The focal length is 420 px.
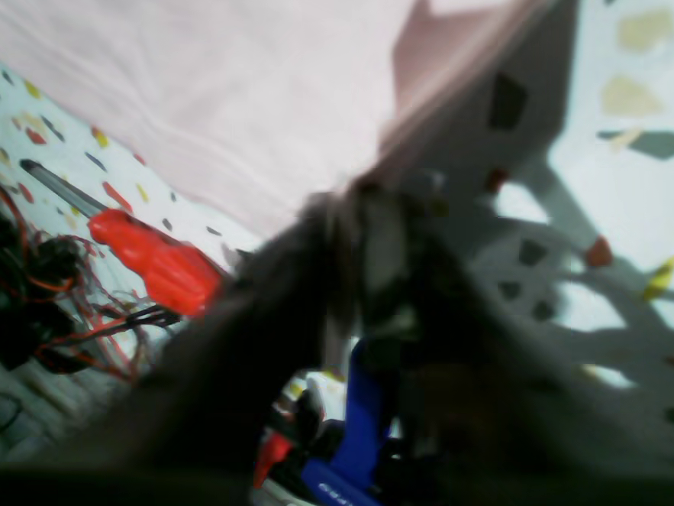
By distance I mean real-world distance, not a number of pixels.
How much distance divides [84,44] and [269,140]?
0.286 feet

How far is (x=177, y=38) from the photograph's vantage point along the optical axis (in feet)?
0.431

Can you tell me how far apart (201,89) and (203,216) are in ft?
0.188

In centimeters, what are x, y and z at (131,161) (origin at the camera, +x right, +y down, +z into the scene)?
(-8.9, -4.0, 18.6)

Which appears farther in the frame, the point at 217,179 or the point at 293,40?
the point at 217,179

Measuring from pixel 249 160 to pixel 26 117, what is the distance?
0.153 m

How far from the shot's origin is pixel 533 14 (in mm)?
78

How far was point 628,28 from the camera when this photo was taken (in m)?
0.071

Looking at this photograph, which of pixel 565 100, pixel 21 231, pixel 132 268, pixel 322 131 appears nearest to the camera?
pixel 565 100

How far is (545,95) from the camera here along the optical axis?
0.084m

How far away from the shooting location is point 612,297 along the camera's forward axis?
0.325 ft

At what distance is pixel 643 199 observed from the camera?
0.084m

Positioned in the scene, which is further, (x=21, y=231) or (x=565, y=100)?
(x=21, y=231)

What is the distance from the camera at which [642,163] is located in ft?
0.264

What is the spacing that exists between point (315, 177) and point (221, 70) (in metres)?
0.043

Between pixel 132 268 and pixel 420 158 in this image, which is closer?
pixel 420 158

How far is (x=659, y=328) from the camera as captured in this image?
0.097 m

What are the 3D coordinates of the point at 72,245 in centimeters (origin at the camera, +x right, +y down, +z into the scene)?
(-17.0, -0.5, 27.6)

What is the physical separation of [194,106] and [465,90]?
9.5 cm

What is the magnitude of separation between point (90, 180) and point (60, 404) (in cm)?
48.9

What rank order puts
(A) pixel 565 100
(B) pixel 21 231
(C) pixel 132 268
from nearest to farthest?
(A) pixel 565 100 → (C) pixel 132 268 → (B) pixel 21 231

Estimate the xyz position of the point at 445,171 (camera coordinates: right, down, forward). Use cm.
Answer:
(2.8, -2.1, 10.6)

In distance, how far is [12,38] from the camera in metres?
0.184
